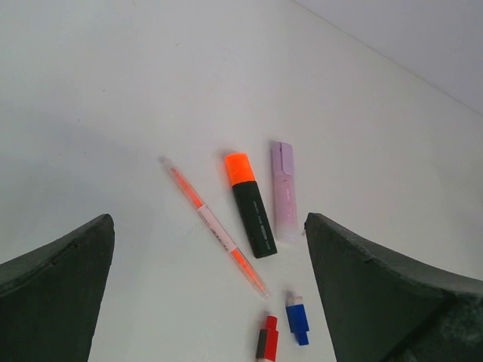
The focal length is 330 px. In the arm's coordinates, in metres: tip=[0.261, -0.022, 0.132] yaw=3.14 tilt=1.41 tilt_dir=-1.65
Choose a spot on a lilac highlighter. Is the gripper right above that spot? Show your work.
Lilac highlighter: pixel (287, 231)
Spot straight below the gripper: (139, 279)
Gap right in the image ≈ 0.141 m
Gap up in the image ≈ 0.058 m
Image right, in the arm's axes = (cos(yaw), sin(yaw)) = (cos(3.14), sin(3.14)) = (-1.000, 0.002)
Image up, in the arm's axes = (-sin(yaw), cos(yaw)) = (-0.002, -1.000)
Move = gap right × image right + gap up × image up = 0.141 × (-1.000, 0.002) + 0.058 × (-0.002, -1.000) = (-0.141, -0.058) m
Target = tip + move = (0.261, -0.022) + (-0.141, -0.058) = (0.120, -0.080) m
Length of the move = √((-0.141)² + (-0.058)²) = 0.152 m
Lined up (within 0.02 m)? 0.152 ≥ 0.02, so no
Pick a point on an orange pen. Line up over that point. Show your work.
Orange pen: pixel (209, 219)
Spot straight below the gripper: (139, 279)
Gap right in the image ≈ 0.059 m
Gap up in the image ≈ 0.060 m
Image right, in the arm's axes = (cos(yaw), sin(yaw)) = (cos(3.14), sin(3.14)) = (-1.000, 0.002)
Image up, in the arm's axes = (-sin(yaw), cos(yaw)) = (-0.002, -1.000)
Move = gap right × image right + gap up × image up = 0.059 × (-1.000, 0.002) + 0.060 × (-0.002, -1.000) = (-0.059, -0.060) m
Target = tip + move = (0.261, -0.022) + (-0.059, -0.060) = (0.202, -0.082) m
Length of the move = √((-0.059)² + (-0.060)²) = 0.084 m
Lined up before the move (within 0.02 m)? 0.084 ≥ 0.02, so no
